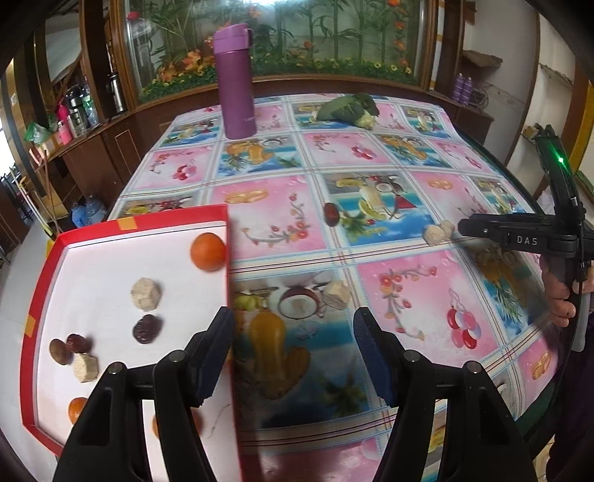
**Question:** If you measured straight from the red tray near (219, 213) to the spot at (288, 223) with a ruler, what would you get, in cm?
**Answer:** 7.4 cm

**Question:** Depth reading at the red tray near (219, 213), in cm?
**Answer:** 22.4 cm

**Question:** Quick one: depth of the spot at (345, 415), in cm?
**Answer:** 12.8 cm

